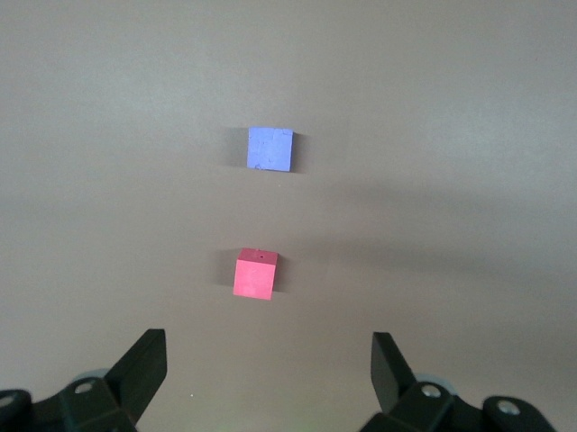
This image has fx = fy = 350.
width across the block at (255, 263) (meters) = 0.058
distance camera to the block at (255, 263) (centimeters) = 53.7
